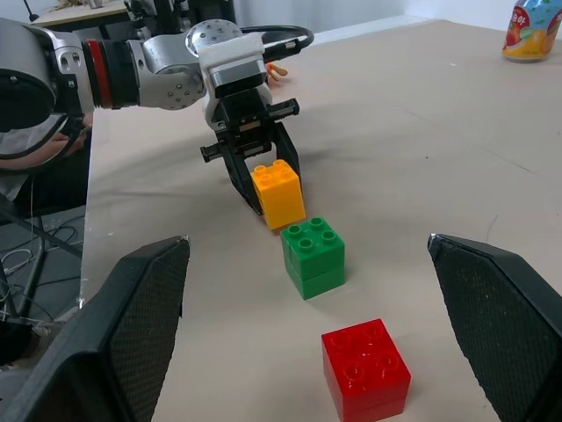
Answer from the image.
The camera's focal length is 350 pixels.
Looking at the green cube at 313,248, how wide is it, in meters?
approx. 0.038 meters
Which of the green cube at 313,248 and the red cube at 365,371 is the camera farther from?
the green cube
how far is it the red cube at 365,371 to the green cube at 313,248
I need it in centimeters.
approx. 7.8 centimeters
